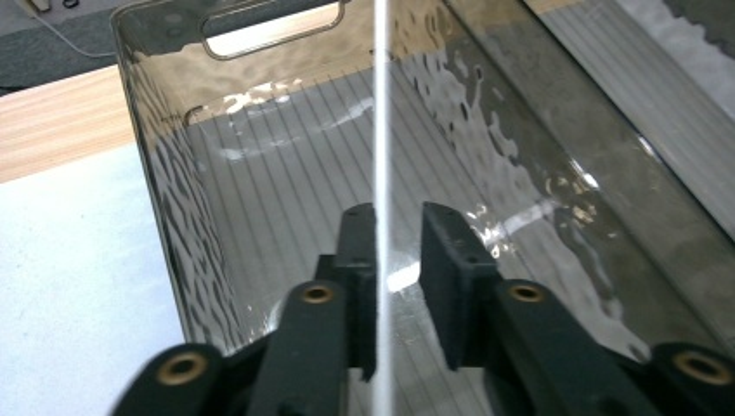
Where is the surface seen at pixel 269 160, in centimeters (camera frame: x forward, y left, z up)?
(23.0, 6.0, 2.9)

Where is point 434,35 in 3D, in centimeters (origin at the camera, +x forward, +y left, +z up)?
(21.0, -3.7, 9.7)

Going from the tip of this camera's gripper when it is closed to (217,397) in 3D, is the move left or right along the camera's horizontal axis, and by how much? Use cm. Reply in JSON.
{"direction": "left", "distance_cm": 3.2}

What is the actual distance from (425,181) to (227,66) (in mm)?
141

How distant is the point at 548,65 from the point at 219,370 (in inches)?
7.49

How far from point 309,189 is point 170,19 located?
4.51 inches

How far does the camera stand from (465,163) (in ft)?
0.740

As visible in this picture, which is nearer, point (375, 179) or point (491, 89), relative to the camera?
point (491, 89)

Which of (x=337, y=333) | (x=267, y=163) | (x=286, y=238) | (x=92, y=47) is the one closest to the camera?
(x=337, y=333)

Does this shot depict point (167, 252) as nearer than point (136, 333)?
Yes

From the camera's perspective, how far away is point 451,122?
0.225 meters

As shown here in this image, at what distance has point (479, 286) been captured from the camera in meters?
0.074

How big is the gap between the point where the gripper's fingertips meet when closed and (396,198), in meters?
0.107

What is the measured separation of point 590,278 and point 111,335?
0.229m

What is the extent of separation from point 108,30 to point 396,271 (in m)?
1.454

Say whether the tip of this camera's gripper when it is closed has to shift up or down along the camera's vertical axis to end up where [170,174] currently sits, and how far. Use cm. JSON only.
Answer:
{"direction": "up", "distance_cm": 2.3}

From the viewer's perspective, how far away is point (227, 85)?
24.4 centimetres

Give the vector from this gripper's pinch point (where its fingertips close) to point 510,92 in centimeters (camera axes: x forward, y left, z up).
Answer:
(5.4, -5.4, 5.9)

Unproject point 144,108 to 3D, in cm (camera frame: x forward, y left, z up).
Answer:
(16.4, 9.8, 4.4)

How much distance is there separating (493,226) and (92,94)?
0.973ft

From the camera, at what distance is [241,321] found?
0.614ft

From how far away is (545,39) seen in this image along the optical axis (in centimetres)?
17.7

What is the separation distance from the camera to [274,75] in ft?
0.830

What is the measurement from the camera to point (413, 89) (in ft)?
0.832

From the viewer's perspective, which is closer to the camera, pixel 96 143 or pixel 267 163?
pixel 267 163

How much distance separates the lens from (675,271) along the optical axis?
154 millimetres

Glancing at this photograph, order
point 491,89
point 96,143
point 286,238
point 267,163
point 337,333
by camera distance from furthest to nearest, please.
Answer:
1. point 96,143
2. point 267,163
3. point 286,238
4. point 491,89
5. point 337,333
